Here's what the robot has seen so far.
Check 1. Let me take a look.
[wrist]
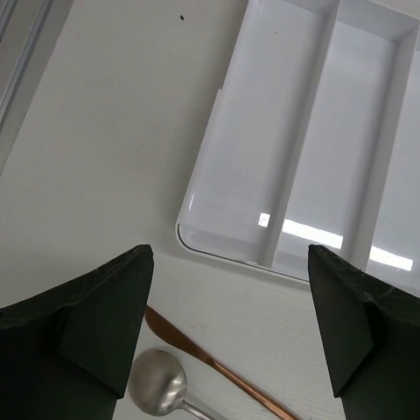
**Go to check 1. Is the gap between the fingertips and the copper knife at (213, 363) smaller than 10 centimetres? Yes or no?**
no

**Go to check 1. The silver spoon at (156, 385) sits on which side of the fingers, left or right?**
left

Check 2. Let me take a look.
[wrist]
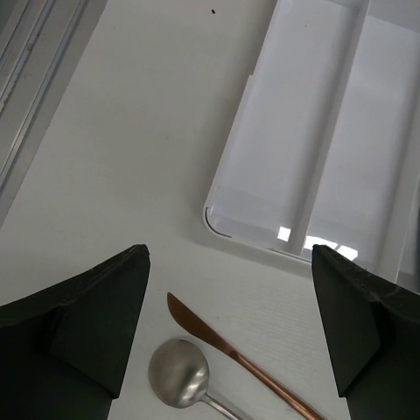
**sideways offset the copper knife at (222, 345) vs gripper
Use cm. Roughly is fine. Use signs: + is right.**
-1

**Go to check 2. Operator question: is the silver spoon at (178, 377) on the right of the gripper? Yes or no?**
no

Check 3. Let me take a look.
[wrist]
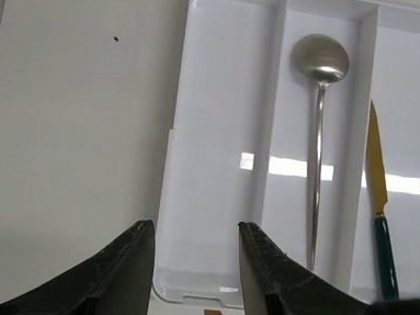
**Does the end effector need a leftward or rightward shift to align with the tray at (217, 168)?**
right

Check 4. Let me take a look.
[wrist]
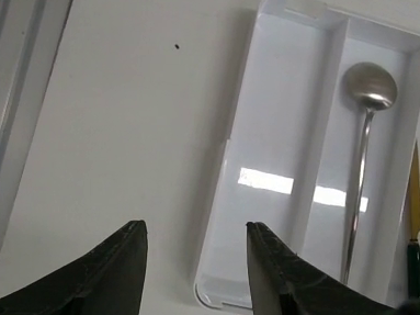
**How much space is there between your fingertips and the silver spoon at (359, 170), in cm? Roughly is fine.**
28

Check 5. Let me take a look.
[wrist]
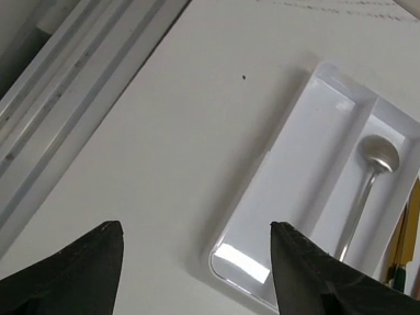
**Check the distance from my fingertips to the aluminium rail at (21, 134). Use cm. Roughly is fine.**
35

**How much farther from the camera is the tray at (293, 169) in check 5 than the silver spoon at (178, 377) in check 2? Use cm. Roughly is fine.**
20

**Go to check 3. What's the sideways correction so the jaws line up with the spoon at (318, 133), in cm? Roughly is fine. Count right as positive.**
+10

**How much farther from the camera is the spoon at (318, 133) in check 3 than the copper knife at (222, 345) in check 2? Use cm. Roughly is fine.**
9

